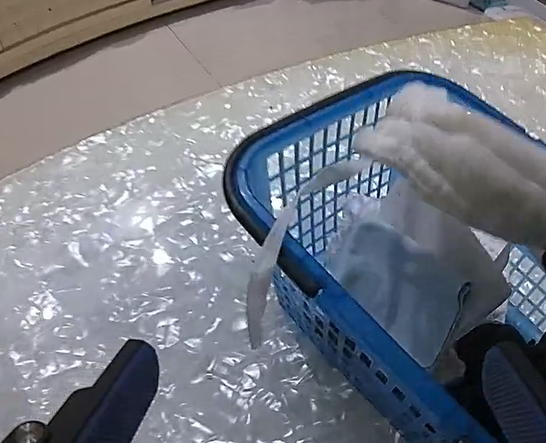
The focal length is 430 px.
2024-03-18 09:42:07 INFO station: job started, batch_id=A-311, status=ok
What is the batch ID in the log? The batch ID is A-311.
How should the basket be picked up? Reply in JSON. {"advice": "Grip it firmly by the rim and keep it level so the contents don't spill."}
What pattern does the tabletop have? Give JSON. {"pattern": "shiny, irregular shard-like flecks, like mother-of-pearl"}
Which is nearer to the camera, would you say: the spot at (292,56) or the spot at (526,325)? The spot at (526,325)
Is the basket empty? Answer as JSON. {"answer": "no"}
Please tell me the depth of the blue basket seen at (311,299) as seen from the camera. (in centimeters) 18.1 centimeters
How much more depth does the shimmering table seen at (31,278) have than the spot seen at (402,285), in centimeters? 10.4 centimeters
